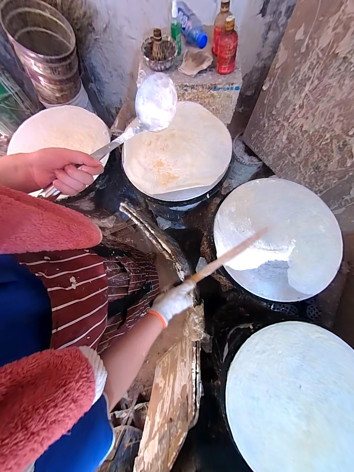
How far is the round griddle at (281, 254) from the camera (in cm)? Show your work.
Edge pixels: (213, 238), (342, 239)
Actual size ≈ 39.4 cm
Size in pixels = √((342 − 213)² + (239 − 238)²) = 129 px
Focal length ≈ 160 px
Depth = focal length × actual size ÷ size in pixels = 160 × 39.4 ÷ 129 = 48.9 cm
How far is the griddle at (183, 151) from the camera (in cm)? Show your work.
Edge pixels: (137, 189), (224, 124)
Actual size ≈ 38.2 cm
Size in pixels = √((224 − 137)² + (189 − 124)²) = 109 px
Depth = focal length × actual size ÷ size in pixels = 160 × 38.2 ÷ 109 = 56.1 cm
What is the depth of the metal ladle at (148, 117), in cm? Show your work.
Edge pixels: (167, 75), (54, 199)
Actual size ≈ 32.2 cm
Size in pixels = √((167 − 54)² + (199 − 75)²) = 168 px
Depth = focal length × actual size ÷ size in pixels = 160 × 32.2 ÷ 168 = 30.7 cm
